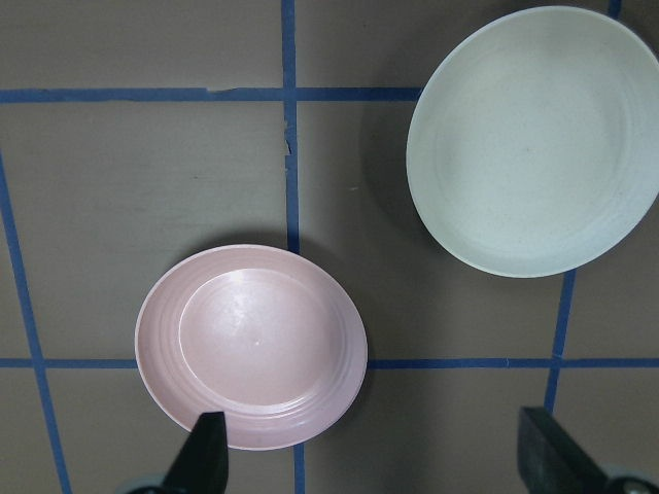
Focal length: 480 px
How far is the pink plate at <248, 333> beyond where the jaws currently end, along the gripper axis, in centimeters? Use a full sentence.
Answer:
The fingertips would draw level with the pink plate at <248, 333> after a forward move of 27.9 centimeters.
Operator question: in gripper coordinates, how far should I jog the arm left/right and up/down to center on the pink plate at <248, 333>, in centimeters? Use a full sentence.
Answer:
The sideways and vertical offset from the gripper's axis to the pink plate at <248, 333> is 9.0 centimeters left and 5.2 centimeters down.
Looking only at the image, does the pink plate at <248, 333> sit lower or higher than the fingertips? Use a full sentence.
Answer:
In the image, the pink plate at <248, 333> appears higher than the fingertips.
